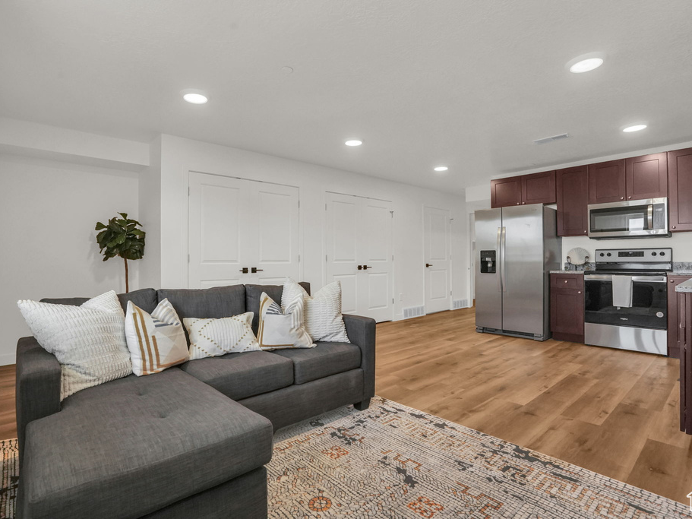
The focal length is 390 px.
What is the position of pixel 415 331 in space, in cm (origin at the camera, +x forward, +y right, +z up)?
(561, 100, -104)

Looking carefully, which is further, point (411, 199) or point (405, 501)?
point (411, 199)

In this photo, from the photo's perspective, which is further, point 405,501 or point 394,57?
point 394,57

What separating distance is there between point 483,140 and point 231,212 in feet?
9.64

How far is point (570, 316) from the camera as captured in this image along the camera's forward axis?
5.03 m

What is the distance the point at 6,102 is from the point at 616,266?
6664 millimetres

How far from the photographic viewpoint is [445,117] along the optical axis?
141 inches

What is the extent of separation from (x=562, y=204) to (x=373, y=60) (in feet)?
12.8

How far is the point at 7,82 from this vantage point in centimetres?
275

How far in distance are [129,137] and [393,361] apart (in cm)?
366

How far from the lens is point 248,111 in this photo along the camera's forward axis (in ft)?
11.1

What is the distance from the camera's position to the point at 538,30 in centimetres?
223

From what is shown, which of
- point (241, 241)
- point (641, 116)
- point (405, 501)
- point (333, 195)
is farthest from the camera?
point (333, 195)

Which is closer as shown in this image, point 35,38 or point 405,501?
point 405,501

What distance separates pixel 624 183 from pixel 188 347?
17.0 feet

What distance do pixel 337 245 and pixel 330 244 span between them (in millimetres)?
148

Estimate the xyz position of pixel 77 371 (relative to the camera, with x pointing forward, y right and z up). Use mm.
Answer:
(1817, -1299, -539)

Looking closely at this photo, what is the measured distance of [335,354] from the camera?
8.48 ft

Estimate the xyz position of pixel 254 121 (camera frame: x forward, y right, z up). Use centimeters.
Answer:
(363, -87, 130)

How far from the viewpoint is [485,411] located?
2743 mm

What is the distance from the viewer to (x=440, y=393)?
10.2 ft

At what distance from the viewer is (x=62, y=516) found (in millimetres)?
1023

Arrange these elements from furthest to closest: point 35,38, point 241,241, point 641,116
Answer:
1. point 241,241
2. point 641,116
3. point 35,38
